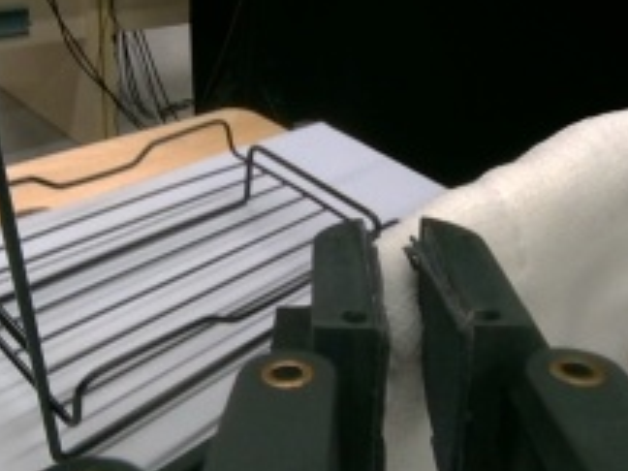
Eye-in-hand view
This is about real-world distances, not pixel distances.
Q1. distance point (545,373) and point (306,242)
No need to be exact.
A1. 35 centimetres

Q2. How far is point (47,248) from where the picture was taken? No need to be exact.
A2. 37 centimetres

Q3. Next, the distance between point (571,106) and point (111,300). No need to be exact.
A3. 97 centimetres

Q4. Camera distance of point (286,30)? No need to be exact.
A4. 147 centimetres

